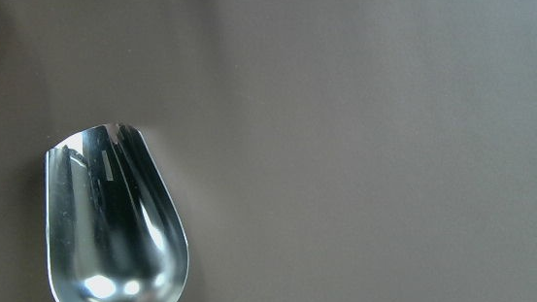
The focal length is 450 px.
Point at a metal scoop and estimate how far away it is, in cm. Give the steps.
Location: (117, 244)
Edges: (48, 261), (187, 261)
Size in pixels = 187 - 48 = 139 px
Real size: about 9.6 cm
Depth = focal length * real size / size in pixels = 450 * 9.6 / 139 = 31.1 cm
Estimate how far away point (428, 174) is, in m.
0.347
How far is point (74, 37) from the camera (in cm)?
33.3
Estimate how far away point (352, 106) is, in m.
0.341
